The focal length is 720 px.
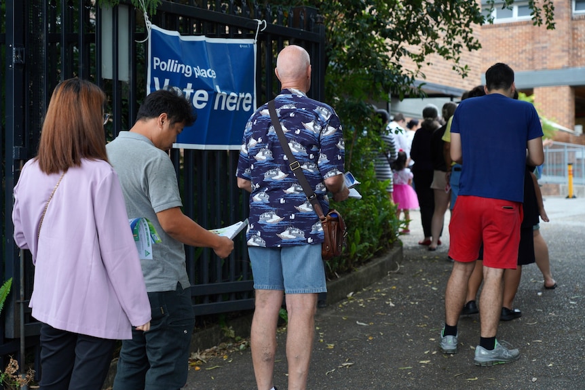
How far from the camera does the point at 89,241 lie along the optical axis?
2.72m

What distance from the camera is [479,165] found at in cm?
488

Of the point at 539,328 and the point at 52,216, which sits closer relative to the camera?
the point at 52,216

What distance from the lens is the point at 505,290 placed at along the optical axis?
5.79m

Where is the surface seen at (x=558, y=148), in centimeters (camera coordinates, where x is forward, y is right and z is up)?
(2477, 920, 162)

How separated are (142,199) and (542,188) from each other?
2334 centimetres

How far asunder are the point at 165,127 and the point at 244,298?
7.98 feet

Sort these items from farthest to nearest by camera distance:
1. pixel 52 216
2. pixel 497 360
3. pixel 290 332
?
pixel 497 360 > pixel 290 332 > pixel 52 216

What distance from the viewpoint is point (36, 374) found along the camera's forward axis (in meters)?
4.41

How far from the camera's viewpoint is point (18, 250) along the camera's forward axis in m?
4.25

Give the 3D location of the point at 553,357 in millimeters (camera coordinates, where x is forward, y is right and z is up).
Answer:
(4914, 1788, -1111)

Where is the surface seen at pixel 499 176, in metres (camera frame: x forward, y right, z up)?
(4.81, 1.39, 0.12)

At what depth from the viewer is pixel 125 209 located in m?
2.82

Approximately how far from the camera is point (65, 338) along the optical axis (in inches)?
112

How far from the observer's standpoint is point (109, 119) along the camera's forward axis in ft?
16.3

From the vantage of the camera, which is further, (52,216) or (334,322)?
(334,322)

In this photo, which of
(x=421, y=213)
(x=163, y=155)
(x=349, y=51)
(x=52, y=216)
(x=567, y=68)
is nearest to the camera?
(x=52, y=216)

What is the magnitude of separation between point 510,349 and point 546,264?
1862 mm

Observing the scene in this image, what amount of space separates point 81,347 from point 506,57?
28.6m

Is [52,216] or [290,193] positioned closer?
[52,216]

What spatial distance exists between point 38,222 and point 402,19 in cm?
600

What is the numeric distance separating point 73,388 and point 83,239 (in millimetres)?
601

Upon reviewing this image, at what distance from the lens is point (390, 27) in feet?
25.9
